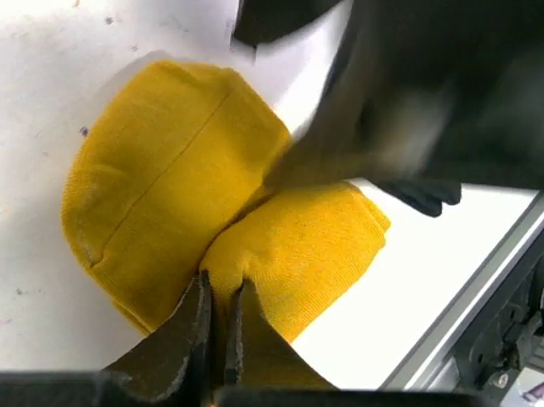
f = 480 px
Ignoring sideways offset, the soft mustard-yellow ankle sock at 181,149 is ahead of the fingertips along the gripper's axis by 28 millimeters.
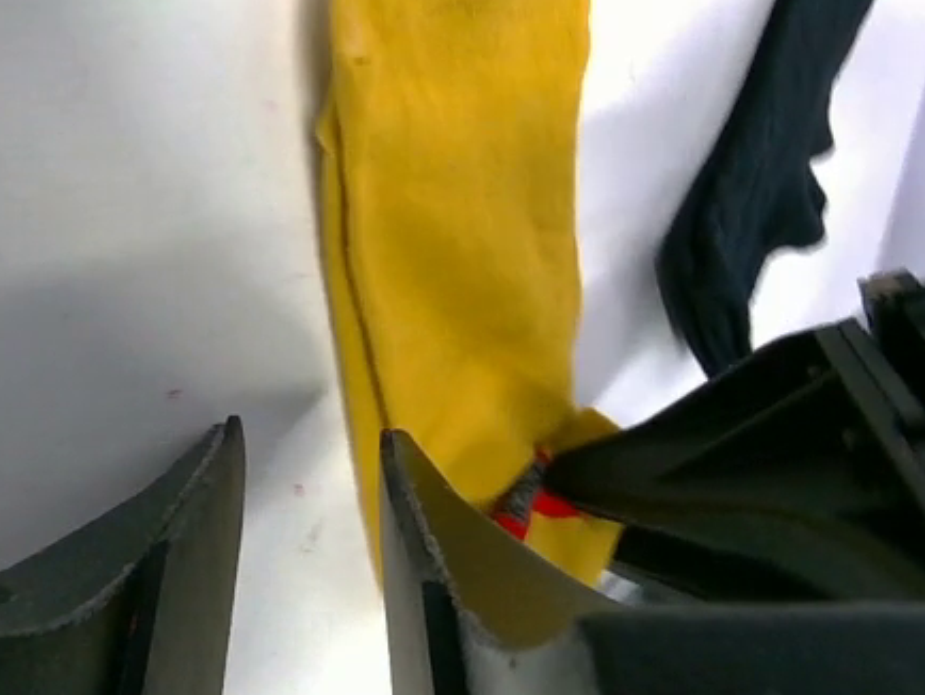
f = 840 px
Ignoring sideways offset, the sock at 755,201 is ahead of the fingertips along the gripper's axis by 157 millimeters.
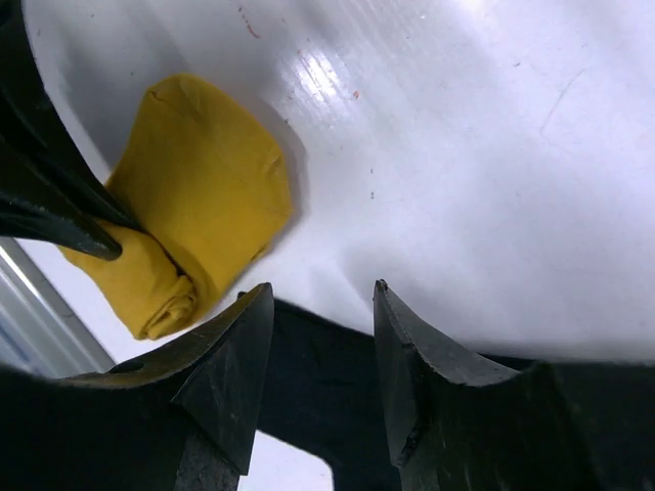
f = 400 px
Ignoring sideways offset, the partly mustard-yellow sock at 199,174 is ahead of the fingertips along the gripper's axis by 57 millimeters.
